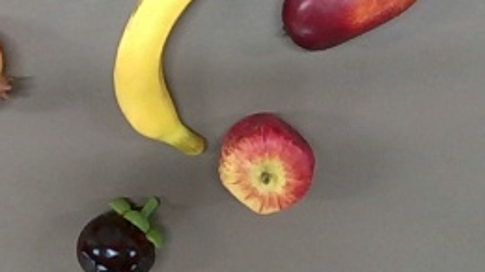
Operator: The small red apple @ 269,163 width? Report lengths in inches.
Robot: 2.8 in
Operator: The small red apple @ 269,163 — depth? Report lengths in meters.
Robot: 0.518 m
